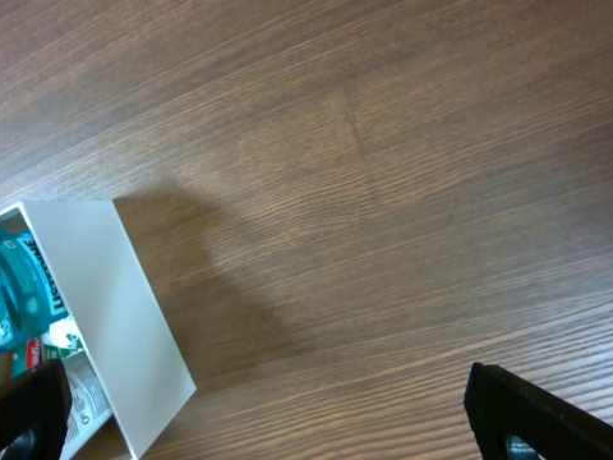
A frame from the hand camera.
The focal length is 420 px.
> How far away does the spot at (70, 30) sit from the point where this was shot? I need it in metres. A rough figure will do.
0.35 m.
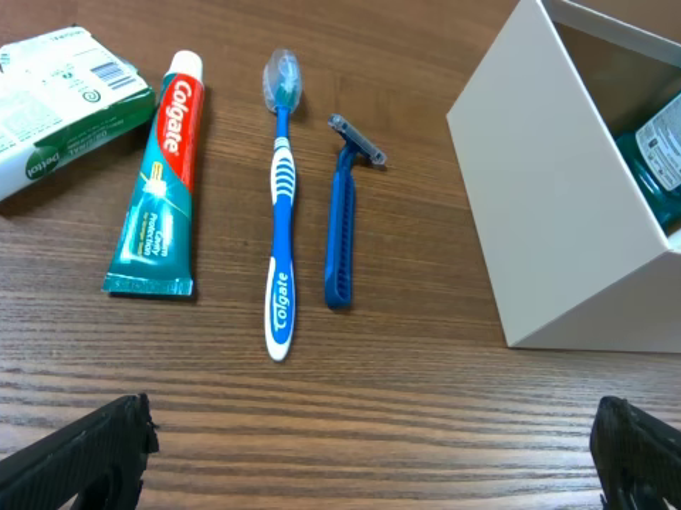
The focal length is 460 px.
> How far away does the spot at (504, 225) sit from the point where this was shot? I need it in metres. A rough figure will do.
0.26 m.
